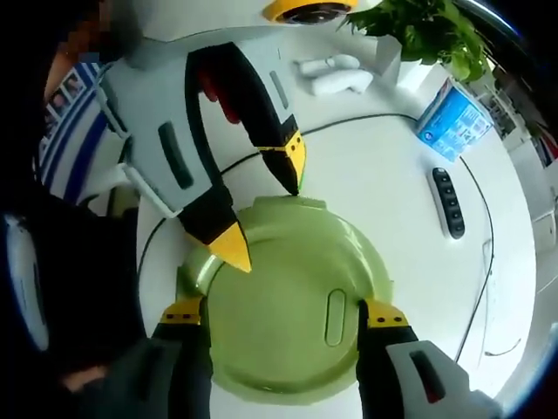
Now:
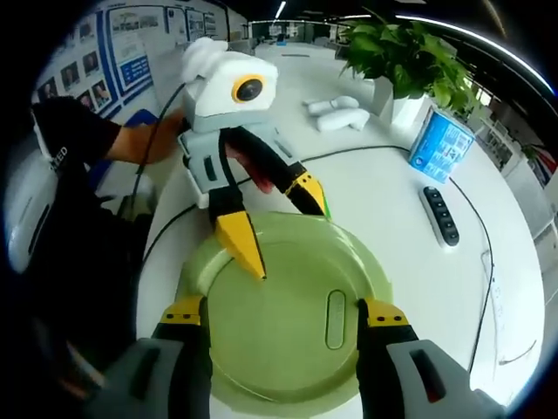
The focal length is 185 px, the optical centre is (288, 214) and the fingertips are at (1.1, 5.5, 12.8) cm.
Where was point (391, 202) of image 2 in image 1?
[396, 186]
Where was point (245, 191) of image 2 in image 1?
[232, 185]
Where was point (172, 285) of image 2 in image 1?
[172, 284]
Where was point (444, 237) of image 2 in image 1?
[449, 228]
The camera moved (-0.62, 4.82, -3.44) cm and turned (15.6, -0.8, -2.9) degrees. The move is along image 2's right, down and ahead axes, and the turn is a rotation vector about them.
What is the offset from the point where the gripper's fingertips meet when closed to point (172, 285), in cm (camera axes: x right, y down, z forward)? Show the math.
In image 1: (172, 284)
Lens distortion: too large to triangulate
Depth by eye: about 18.2 cm
Right of the camera: about -14.2 cm
Down from the camera: about 8.7 cm
From the fingertips = (right, down, depth) - fingertips = (-14.2, 8.7, 18.2) - (1.1, 5.5, 12.8) = (-15.3, 3.2, 5.4) cm
Is that point where the fingertips would close? no
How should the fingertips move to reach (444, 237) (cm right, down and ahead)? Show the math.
In image 1: (449, 228)
Lens distortion: significant, but it mostly cancels in the depth
Without the rotation = (449, 228) rotated by (-15.6, 0.8, 2.9) degrees = (462, 291)
Disparity in y = 291 - 237 = 54 px
Pixels from centre = 291 - 214 = 77 px
Depth = (focal length * move down - pixels from centre * move ahead) / disparity = (185 * 4.82 - 77 * (-3.44)) / 54 = (891.7 - (-264.88)) / 54 = 1156.58 / 54 = 21.4 cm
Right of the camera: about 24.8 cm
Down from the camera: about 3.7 cm
From the fingertips = (right, down, depth) - fingertips = (24.8, 3.7, 21.4) - (1.1, 5.5, 12.8) = (23.7, -1.8, 8.6) cm
Is that point where the fingertips would close? no
